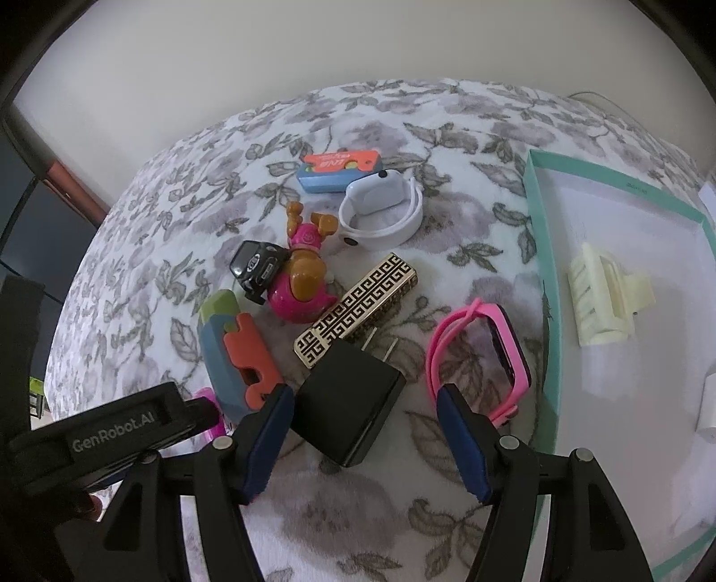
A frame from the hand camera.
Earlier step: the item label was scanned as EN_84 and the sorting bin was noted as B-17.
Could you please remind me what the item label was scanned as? EN_84
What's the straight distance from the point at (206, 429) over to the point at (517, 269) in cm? 20
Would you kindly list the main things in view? A black plug-in charger, a pink wristband, a white wristband, a small doll-like toy, a black and gold patterned bar, two blue and orange items, and a white tray with a teal rim holding a cream plastic piece are in view on a floral cloth.
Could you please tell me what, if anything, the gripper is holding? Nothing, its jaws are open
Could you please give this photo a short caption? Gripper over small items on floral fabric
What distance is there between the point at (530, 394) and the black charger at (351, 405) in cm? 9
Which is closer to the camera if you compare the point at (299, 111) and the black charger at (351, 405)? black charger at (351, 405)
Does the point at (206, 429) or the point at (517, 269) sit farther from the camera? point at (517, 269)
